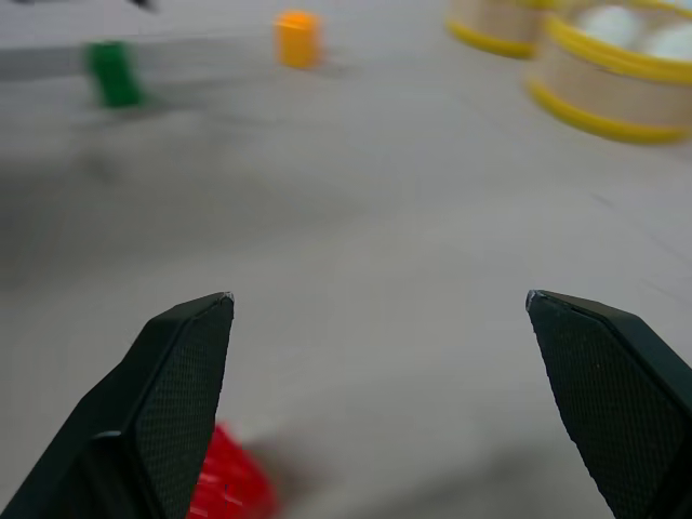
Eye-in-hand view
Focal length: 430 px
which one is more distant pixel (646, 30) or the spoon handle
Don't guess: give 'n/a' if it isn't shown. n/a
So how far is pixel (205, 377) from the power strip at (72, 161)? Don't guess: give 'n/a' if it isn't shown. n/a
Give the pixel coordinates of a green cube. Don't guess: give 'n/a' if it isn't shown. (114, 72)
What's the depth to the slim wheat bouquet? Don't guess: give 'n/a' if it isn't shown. n/a
